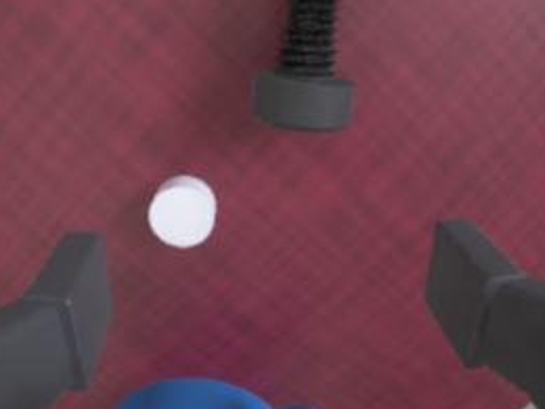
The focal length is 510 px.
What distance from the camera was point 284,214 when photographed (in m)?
0.18

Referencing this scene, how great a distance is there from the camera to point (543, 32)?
0.16 metres

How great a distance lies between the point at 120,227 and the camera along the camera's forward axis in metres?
0.18

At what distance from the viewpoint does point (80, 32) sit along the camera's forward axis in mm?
155

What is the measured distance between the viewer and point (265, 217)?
0.18m

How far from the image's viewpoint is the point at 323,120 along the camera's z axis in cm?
14.0

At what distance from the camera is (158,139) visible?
170mm

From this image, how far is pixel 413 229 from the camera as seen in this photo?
18.8 cm
